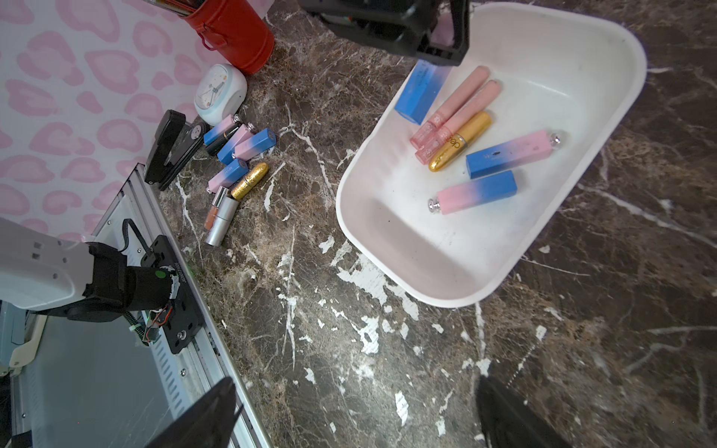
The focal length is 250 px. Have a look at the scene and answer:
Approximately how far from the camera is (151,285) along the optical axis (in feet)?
1.256

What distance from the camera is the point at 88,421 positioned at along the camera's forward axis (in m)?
0.446

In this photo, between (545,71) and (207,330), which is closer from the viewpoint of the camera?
(545,71)

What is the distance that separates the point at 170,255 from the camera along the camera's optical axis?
44.2 centimetres

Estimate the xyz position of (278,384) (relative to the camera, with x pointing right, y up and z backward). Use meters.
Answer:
(-0.096, -0.186, -0.314)

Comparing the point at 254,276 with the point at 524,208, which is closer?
the point at 524,208

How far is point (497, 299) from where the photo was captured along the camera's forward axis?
0.237 metres

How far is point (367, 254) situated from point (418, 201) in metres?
0.097

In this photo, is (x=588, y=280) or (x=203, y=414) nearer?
(x=203, y=414)

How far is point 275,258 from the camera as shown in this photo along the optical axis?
0.356 m

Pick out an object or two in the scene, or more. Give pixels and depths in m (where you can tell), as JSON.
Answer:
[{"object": "red pencil cup", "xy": [232, 34], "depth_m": 0.402}, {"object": "white clock", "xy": [219, 94], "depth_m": 0.431}, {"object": "storage box", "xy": [387, 248]}, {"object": "pink-blue lipstick", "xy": [418, 91], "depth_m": 0.211}, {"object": "black stapler", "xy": [170, 147], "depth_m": 0.471}]

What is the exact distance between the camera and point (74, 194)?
0.530 metres

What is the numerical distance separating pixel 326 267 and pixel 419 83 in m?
0.215

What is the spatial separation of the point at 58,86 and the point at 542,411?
0.790 metres

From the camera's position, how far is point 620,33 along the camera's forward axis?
183mm

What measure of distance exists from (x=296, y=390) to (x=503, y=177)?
0.317 m

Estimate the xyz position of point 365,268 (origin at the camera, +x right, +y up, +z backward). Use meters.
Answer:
(0.012, -0.048, -0.298)

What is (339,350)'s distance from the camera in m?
0.290
